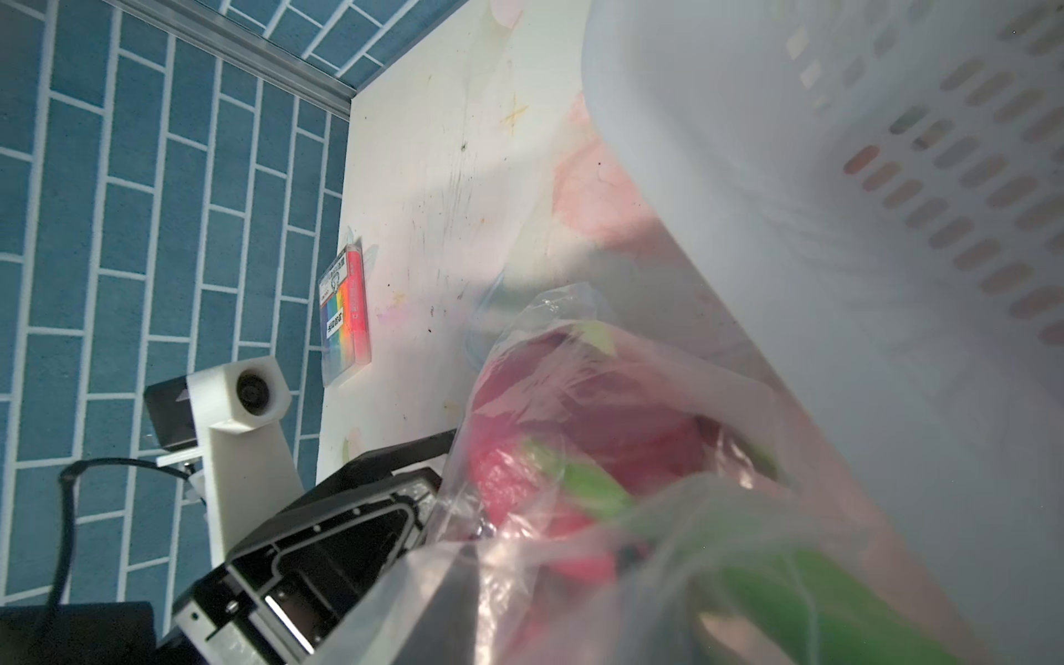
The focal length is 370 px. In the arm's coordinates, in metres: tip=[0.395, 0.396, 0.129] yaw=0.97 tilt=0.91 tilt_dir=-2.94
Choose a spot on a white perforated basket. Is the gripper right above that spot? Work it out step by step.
White perforated basket: pixel (837, 142)
Where the gripper would land: (700, 483)
Offset right in the image ≈ 0.060 m
Offset up in the image ≈ 0.133 m
Image right, in the arm's axes = (cos(yaw), sin(yaw)) = (cos(0.97), sin(0.97)) = (0.565, 0.825)
Image up, in the arm's axes = (-sin(yaw), cos(yaw)) = (-0.825, 0.565)
Move = offset right × image right + offset up × image up = 0.060 × (0.565, 0.825) + 0.133 × (-0.825, 0.565) = (-0.076, 0.125) m
Target = tip + move = (0.395, 0.396) + (-0.076, 0.125) = (0.319, 0.521) m
Distance to move = √((-0.076)² + 0.125²) = 0.146 m
Lined up (within 0.02 m)? 0.146 ≥ 0.02, so no
